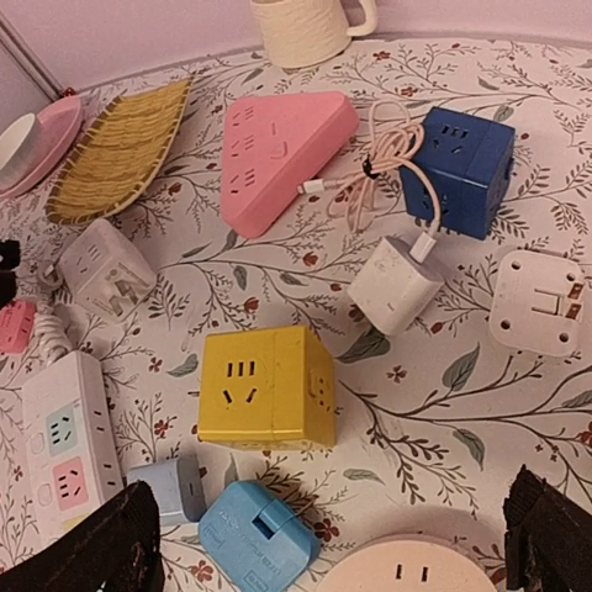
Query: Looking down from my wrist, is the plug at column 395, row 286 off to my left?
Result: No.
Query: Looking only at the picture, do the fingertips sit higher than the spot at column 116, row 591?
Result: Yes.
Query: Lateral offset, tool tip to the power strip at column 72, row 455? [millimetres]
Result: Left by 182 mm.
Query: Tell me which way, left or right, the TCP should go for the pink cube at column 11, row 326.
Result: Left.
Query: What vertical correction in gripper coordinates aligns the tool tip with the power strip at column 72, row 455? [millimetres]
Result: Down by 121 mm.
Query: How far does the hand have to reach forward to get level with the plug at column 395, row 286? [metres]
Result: 0.149 m.
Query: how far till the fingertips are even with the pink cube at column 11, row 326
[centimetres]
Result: 23.8 cm.
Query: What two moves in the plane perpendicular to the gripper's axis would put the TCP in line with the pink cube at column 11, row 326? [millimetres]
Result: Left by 323 mm; down by 90 mm.
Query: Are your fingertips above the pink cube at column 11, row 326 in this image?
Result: No.
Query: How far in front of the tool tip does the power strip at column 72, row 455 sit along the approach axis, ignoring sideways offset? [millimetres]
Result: 112 mm.
